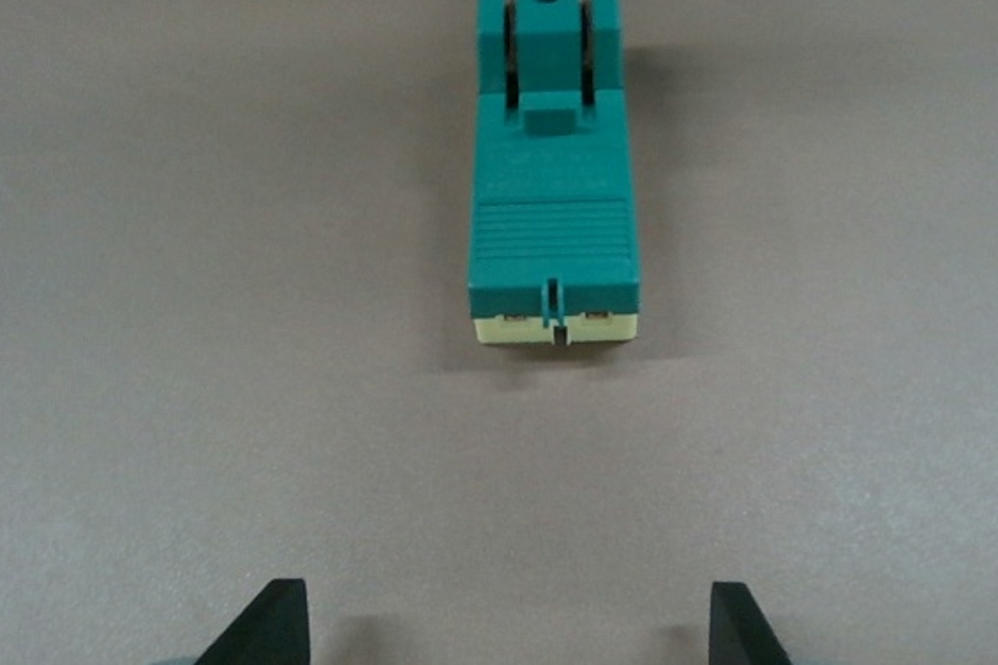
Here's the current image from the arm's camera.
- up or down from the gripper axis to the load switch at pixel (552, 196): You'd move up.
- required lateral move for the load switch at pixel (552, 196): Right.
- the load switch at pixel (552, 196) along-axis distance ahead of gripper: 1 inch.
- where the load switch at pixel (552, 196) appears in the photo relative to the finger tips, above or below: Above.
